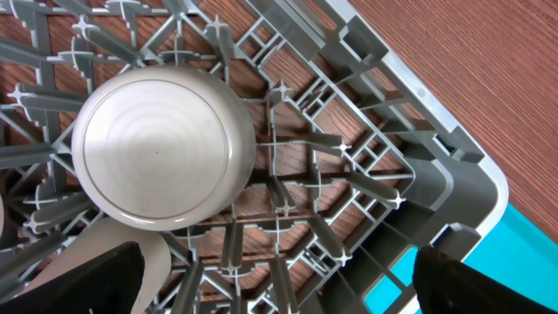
1. How far must the jaws travel forward to reach the level of the dish rack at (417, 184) (inches)? Write numbers in words.
six inches
2. The dish rack - right of the hand or not?
yes
